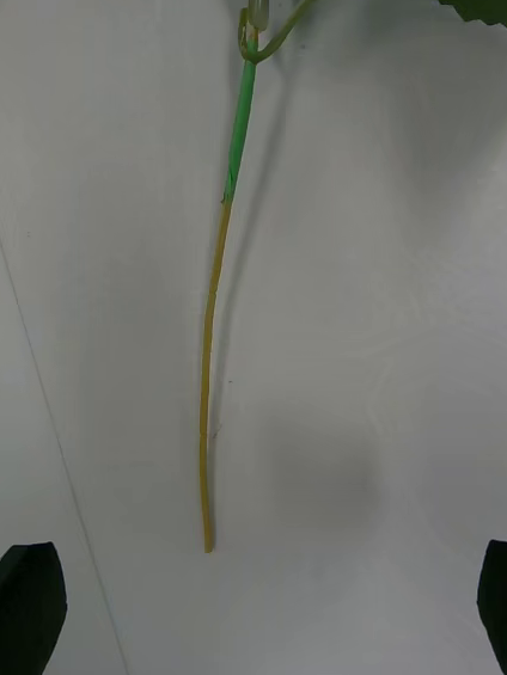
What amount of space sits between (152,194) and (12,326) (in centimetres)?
7.2

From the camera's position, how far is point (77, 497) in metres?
0.185

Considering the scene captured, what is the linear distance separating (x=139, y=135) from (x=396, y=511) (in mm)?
152

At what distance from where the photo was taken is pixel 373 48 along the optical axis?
0.420ft

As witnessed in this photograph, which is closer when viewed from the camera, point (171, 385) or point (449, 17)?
point (449, 17)

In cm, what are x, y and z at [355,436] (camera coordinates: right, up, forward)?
(3.5, -3.4, 16.0)

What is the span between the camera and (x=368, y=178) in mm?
137

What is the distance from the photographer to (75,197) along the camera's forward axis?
153mm

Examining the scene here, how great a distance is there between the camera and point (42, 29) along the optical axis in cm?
14.0

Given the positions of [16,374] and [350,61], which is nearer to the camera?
[350,61]

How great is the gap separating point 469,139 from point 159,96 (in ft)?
0.302

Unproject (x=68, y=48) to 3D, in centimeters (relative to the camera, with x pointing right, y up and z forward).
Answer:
(-5.7, 8.9, 14.1)

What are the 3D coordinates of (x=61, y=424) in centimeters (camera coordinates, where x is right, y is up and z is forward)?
(-7.2, -3.3, 17.7)

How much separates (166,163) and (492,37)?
0.322 feet

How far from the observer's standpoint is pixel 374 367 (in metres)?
0.152

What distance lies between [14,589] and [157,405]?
3.35 inches

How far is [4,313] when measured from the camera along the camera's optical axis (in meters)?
0.168

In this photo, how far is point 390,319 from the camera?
5.80 inches

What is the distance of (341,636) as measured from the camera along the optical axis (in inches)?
7.19

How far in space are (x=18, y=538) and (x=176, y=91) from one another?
0.597ft
